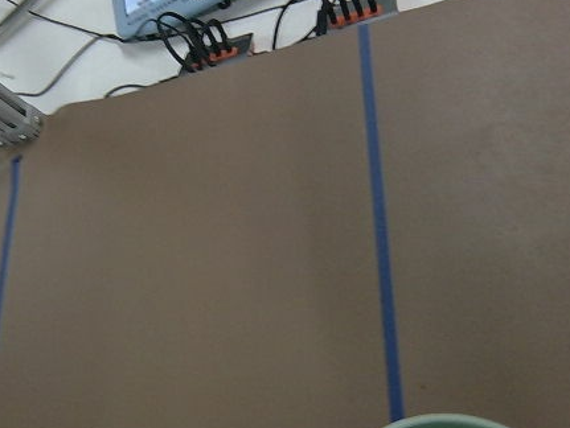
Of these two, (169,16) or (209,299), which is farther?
(169,16)

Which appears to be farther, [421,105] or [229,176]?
[229,176]

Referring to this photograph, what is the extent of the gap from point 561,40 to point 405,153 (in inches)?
6.10

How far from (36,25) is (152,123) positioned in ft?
1.435

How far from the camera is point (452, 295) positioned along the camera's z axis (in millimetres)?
470

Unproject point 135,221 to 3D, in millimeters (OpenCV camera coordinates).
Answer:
(-147, 7, 595)

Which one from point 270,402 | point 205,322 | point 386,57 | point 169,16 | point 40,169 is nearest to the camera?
point 270,402

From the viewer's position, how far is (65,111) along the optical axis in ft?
2.246

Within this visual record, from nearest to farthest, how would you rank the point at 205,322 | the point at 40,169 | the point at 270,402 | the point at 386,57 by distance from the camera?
1. the point at 270,402
2. the point at 205,322
3. the point at 386,57
4. the point at 40,169

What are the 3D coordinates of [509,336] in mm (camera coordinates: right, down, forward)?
(162, 88, 447)

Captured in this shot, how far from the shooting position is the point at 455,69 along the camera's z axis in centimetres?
54.1

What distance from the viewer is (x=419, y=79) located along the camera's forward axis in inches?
21.59

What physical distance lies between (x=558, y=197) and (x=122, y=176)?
1.323ft

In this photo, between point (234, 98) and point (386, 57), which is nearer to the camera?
point (386, 57)

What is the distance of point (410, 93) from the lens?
547mm

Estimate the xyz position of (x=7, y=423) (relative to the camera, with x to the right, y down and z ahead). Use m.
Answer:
(-0.263, 0.199, 0.559)

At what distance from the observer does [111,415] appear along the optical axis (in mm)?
527

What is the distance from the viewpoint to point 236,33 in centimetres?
77.2

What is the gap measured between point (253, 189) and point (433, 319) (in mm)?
199

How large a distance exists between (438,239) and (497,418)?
0.139m

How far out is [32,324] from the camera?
59.1 cm

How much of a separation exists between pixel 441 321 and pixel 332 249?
106 millimetres

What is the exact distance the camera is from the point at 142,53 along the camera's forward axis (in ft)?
2.732
